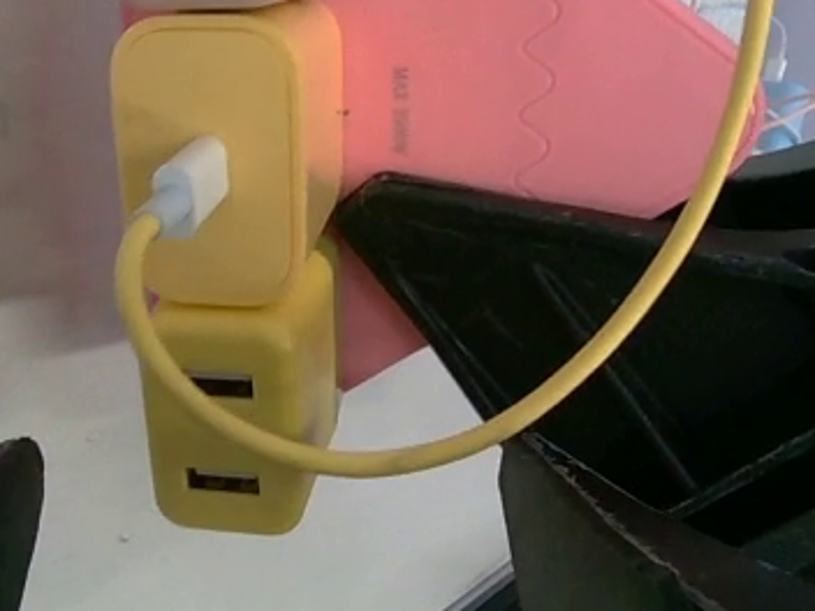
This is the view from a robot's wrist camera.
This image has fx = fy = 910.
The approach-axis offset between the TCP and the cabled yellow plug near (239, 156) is 1.9 centimeters.
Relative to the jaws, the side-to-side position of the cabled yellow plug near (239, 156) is 0.3 centimeters left.
